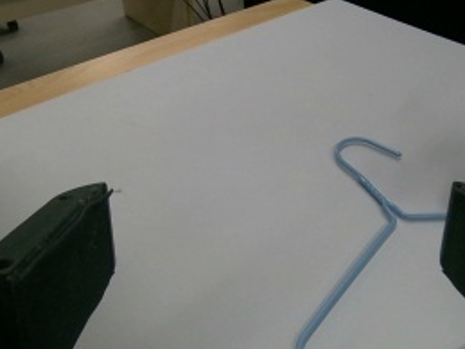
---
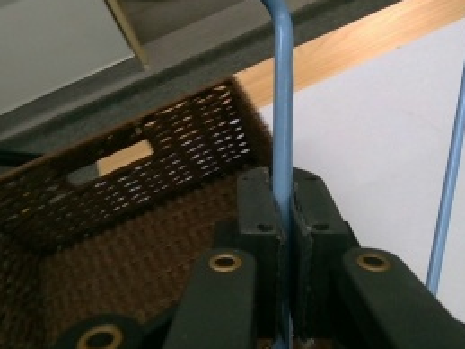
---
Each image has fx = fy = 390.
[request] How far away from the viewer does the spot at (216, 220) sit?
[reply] 0.388 m
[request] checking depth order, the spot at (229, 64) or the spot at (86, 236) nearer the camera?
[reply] the spot at (86, 236)
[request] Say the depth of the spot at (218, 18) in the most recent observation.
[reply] 1.546 m
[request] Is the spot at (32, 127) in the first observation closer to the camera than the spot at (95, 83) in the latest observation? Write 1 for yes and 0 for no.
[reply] 1
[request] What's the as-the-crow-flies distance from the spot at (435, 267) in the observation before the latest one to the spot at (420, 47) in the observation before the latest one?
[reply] 0.363 m
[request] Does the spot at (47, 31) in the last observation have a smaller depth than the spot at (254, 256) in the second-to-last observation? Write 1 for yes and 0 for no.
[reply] 0
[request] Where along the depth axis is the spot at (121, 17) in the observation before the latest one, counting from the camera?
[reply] 1.969 m
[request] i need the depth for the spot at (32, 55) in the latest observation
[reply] 1.303 m
